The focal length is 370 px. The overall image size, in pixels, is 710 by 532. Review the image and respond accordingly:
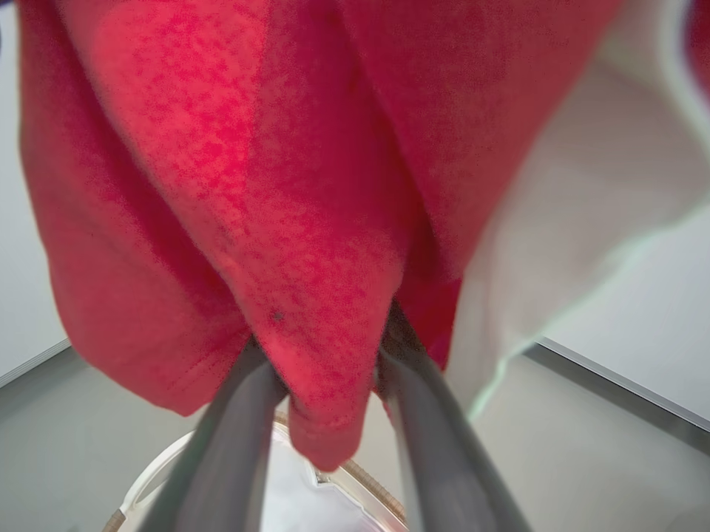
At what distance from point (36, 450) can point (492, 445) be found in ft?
2.15

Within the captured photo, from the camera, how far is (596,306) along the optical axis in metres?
0.56

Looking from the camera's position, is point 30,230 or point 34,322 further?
point 34,322

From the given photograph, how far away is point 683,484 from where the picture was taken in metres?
0.56

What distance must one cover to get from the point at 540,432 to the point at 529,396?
0.212ft

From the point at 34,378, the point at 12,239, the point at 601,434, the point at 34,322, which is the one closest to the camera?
the point at 12,239

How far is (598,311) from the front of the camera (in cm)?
56.3

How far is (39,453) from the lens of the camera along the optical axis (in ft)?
1.46

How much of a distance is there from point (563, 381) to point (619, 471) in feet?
0.51

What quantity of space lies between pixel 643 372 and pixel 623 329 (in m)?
0.08

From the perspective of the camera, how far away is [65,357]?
559 millimetres

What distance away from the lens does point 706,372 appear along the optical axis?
0.52m

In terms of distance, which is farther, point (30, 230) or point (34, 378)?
point (34, 378)

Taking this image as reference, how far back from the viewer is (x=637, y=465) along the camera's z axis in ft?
1.88

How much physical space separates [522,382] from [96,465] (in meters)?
0.68

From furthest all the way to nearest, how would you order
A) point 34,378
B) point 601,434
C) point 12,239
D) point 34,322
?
point 601,434, point 34,378, point 34,322, point 12,239

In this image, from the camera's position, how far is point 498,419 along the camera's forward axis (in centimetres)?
60.2

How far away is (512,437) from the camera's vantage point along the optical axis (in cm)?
58.1

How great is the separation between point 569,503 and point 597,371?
205 millimetres

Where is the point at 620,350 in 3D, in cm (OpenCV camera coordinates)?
(39.7, 12.7, 57.2)

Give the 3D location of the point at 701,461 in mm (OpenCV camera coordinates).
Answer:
(547, 309, 593)

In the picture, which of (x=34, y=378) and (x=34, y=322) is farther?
(x=34, y=378)

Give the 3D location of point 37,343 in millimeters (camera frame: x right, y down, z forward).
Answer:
(-449, 110, 465)
